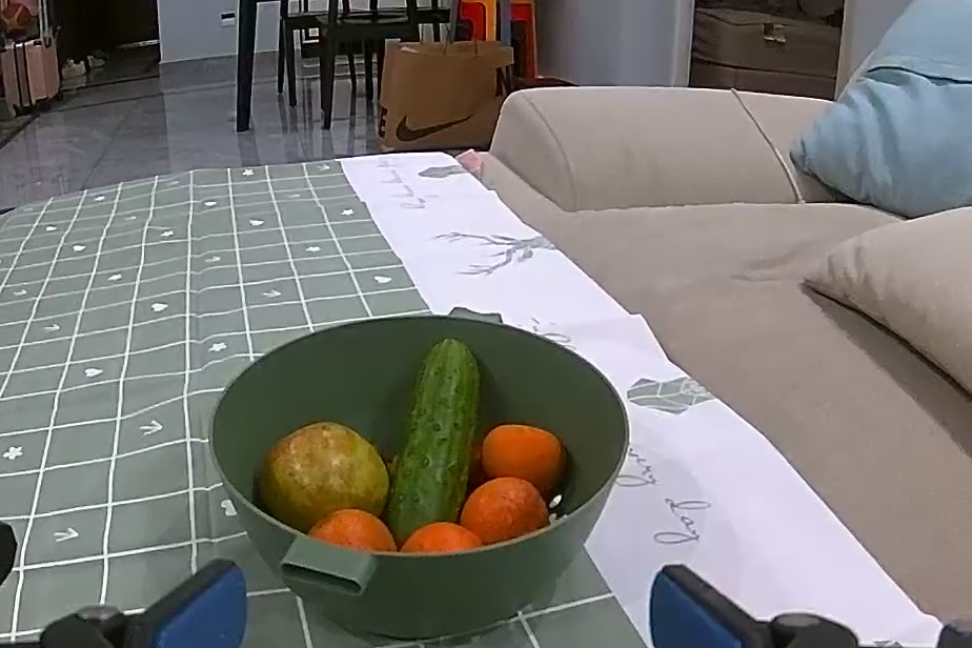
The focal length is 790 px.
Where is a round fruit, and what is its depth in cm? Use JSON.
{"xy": [326, 474], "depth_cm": 36.5}
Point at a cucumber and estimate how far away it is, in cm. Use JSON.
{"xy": [437, 438], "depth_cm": 39.4}
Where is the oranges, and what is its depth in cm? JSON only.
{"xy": [505, 511], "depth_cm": 36.6}
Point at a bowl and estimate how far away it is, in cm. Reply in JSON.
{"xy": [358, 364], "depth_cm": 44.2}
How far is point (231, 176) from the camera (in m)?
0.96
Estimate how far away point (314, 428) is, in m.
0.39
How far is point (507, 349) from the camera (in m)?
0.43
